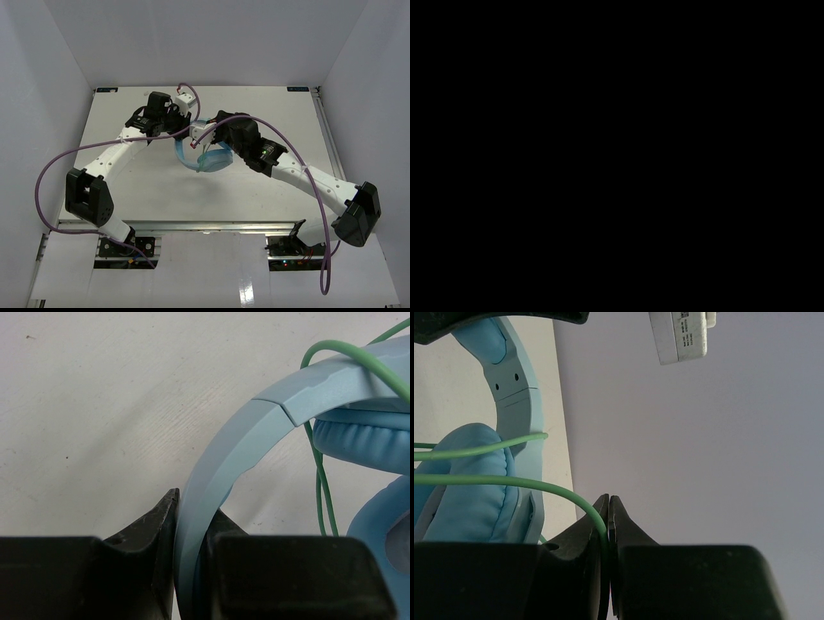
(1) The padded ear cup located at [358, 437] is how far from the camera, in centimeters?
Solution: Roughly 9.7 centimeters
(2) The point at [358, 580] is how far from the camera, in centimeters?
Solution: Roughly 3.0 centimeters
(3) The curved headband located at [224, 466] is how far from the camera, in centimeters?
Solution: Roughly 8.2 centimeters
(4) The point at [165, 367] is how far from the camera, in centimeters?
Solution: Roughly 32.7 centimeters
(5) The point at [95, 333] is how far from the camera, in centimeters?
Solution: Roughly 31.4 centimeters
(6) The point at [99, 386] is how far from the camera, in centimeters?
Solution: Roughly 31.4 centimeters
(7) Tell me if the point at [219, 387] is nearer to the camera than 70 centimeters. True or false?
Solution: True
